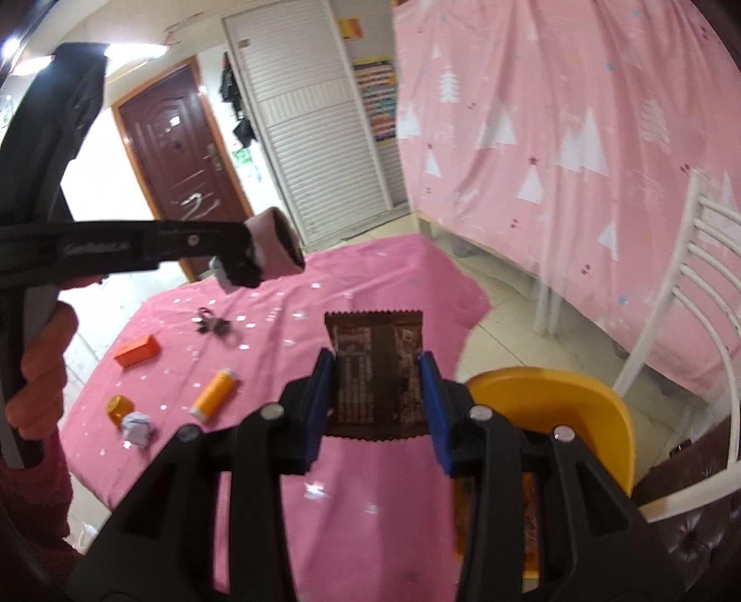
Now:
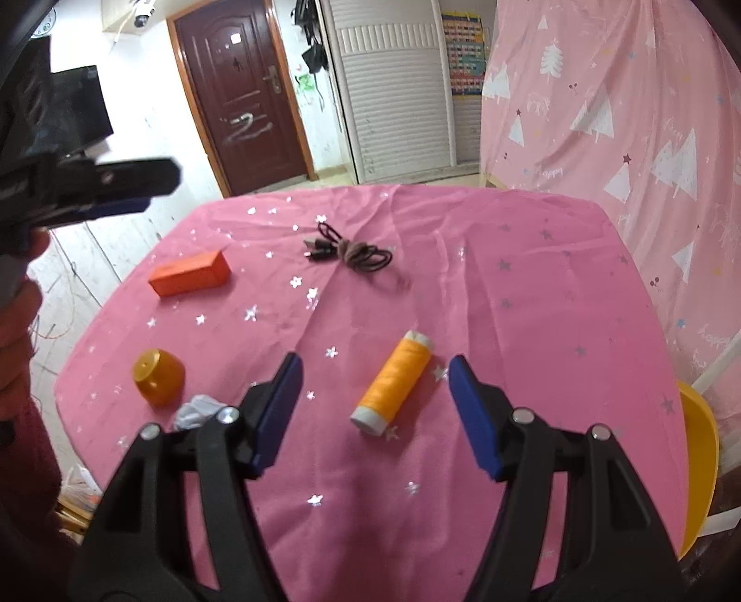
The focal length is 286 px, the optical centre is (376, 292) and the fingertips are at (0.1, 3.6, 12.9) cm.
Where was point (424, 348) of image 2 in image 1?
[228, 376]
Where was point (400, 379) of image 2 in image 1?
[212, 393]
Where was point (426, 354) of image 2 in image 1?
[230, 379]
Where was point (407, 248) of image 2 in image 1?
[249, 316]
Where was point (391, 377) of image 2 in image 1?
[207, 392]
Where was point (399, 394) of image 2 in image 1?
[211, 401]
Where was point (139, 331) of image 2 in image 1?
[111, 390]
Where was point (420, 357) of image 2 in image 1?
[225, 381]
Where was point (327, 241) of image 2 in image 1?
[203, 319]
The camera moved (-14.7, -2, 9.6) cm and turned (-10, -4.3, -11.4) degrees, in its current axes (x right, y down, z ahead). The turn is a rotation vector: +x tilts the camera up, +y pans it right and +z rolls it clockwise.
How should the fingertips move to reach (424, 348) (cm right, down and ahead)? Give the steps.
Same point in image 1: (228, 376)
Lens distortion: too large to triangulate
Estimated depth ≈ 14.3 cm
Right of the camera = (x - centre x) * depth / focal length = (424 - 376) * 14.3 / 286 = 2.4 cm
Down from the camera = (y - centre y) * depth / focal length = (348 - 292) * 14.3 / 286 = 2.8 cm
From the fingertips = (right, down, depth) - fingertips = (2.4, 2.8, 14.3) - (0.1, 3.6, 12.9) = (2.3, -0.8, 1.4) cm
Between the fingers? no
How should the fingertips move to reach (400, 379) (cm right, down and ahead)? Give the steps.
Same point in image 1: (212, 393)
Lens distortion: too large to triangulate
Estimated depth ≈ 13.1 cm
Right of the camera ≈ 1.2 cm
Down from the camera ≈ 4.2 cm
From the fingertips = (right, down, depth) - fingertips = (1.2, 4.2, 13.1) - (0.1, 3.6, 12.9) = (1.1, 0.6, 0.2) cm
Between the fingers? yes
